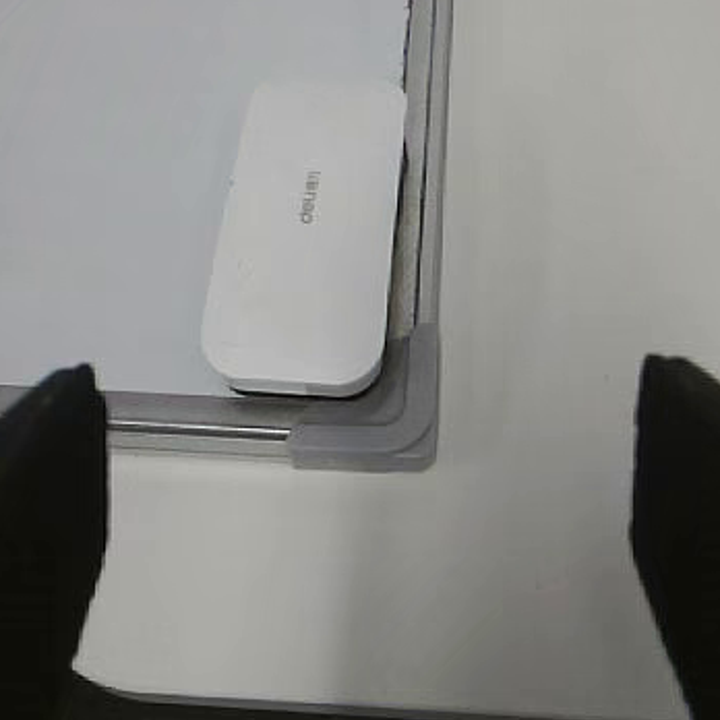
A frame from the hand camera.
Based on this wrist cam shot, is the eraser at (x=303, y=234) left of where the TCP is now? Yes
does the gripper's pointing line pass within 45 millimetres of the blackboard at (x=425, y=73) No
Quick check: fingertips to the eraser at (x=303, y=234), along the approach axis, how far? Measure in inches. 9.1 inches
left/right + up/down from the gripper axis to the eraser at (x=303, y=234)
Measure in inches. Left by 0.7 inches and down by 3.2 inches
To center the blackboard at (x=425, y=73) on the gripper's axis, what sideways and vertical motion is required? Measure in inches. Right by 1.2 inches and down by 1.9 inches
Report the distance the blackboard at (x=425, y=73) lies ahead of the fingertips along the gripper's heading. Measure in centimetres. 31.9 centimetres
